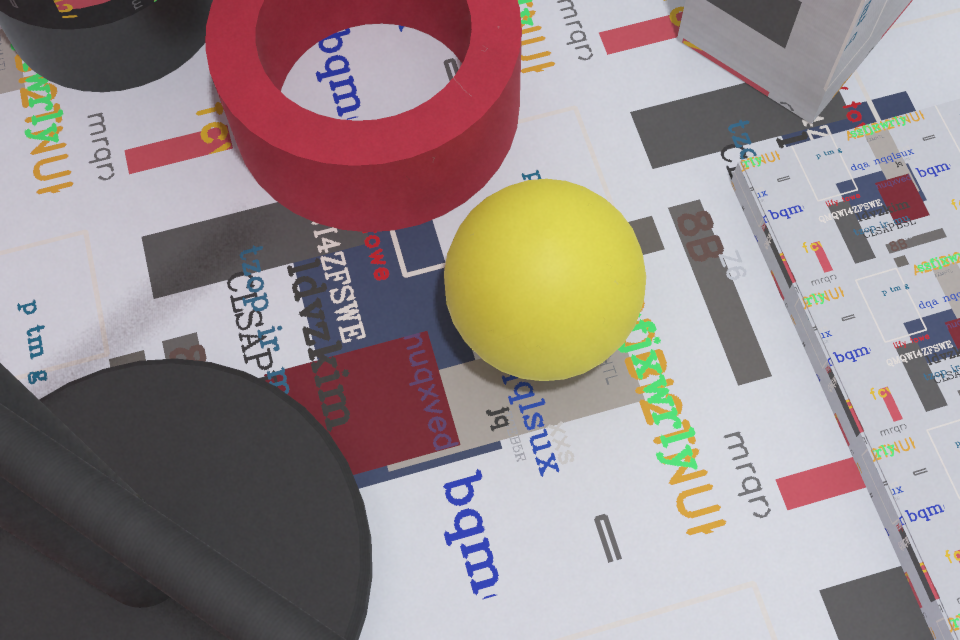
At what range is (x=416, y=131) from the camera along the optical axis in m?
0.409

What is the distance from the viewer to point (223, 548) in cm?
38.8

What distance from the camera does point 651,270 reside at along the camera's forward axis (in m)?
0.440

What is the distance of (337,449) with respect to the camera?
40.3 cm

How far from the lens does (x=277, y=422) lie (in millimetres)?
405

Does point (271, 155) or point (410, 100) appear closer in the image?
point (271, 155)

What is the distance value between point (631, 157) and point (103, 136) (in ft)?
0.663

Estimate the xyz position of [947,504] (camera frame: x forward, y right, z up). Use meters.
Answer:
(0.388, 0.150, -0.059)

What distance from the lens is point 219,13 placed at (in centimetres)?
42.9

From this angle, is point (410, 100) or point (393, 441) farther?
point (410, 100)

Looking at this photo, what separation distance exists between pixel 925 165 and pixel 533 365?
168 millimetres

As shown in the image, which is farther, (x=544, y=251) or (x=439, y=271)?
(x=439, y=271)

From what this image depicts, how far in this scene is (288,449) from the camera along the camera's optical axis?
40.1cm

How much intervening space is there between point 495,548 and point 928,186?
0.201 m

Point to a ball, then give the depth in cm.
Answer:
(544, 279), 36.9 cm

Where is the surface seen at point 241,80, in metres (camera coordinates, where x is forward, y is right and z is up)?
(0.418, -0.082, 0.082)

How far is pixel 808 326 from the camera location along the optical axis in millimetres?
417

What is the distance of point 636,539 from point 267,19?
0.226 meters
